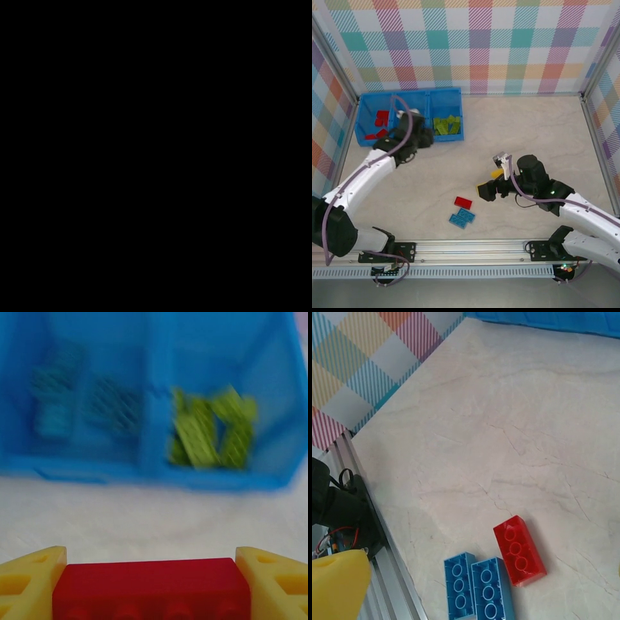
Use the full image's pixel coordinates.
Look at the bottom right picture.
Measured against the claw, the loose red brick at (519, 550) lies right.
